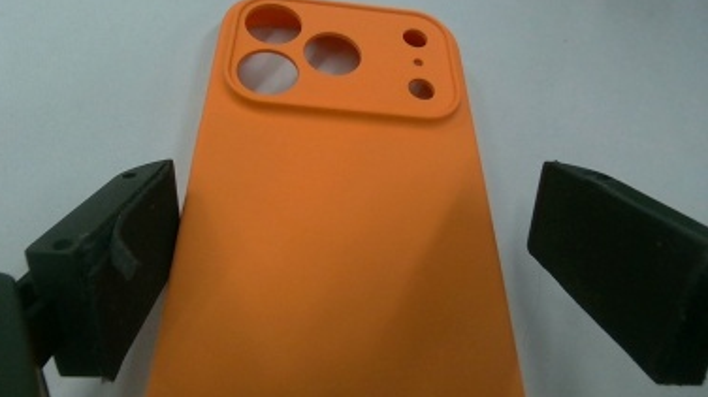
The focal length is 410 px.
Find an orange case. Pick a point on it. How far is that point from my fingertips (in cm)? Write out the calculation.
Where the fingertips would meet: at (349, 198), depth ≈ 11.2 cm
Orange case: at (336, 301), depth ≈ 7.9 cm
Ahead = object depth - fingertip depth = 7.9 - 11.2 = -3.3 cm
Right of the fingertips ≈ -0.6 cm
Down from the fingertips ≈ 1.8 cm
Distance = √(ahead² + right² + down²) = √((-3.3)² + (-0.6)² + 1.8²) = 3.8 cm
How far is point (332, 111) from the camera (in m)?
0.10
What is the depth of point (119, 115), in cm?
11.8
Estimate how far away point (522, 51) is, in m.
0.15
